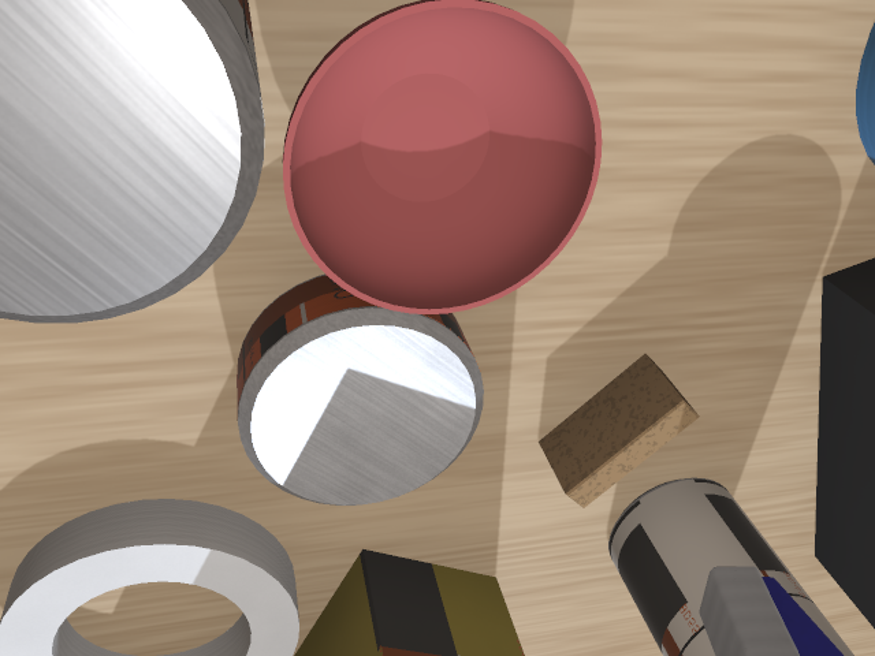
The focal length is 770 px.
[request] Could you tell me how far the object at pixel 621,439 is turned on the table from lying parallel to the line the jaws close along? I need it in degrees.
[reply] 42°
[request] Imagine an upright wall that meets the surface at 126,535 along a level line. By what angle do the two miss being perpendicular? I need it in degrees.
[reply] 90°
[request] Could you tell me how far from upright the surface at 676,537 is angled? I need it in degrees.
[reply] 0°
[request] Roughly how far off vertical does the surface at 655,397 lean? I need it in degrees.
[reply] 0°
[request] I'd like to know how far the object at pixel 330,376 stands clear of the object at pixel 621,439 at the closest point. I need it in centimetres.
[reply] 5.1 centimeters
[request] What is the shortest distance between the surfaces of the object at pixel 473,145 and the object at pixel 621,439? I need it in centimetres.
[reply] 8.8 centimeters
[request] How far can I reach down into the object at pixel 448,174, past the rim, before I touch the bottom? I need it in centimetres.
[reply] 3.0 centimeters
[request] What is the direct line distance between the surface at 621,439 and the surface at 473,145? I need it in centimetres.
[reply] 13.0 centimeters
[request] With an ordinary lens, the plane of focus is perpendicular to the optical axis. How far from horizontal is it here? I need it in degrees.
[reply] 35°
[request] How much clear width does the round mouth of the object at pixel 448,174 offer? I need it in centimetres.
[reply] 9.1 centimeters
